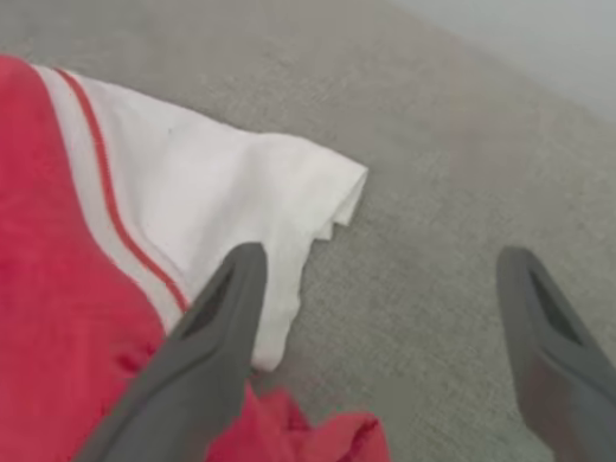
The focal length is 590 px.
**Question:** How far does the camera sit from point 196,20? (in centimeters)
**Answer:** 27.4 cm

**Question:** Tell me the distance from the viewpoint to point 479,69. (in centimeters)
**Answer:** 26.2 cm

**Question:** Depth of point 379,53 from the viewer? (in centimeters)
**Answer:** 26.6 cm

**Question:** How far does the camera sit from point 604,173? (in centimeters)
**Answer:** 24.0 cm

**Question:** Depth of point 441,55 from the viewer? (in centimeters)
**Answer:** 26.5 cm

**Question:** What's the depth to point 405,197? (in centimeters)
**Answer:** 23.5 cm

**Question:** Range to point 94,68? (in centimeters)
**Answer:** 26.1 cm

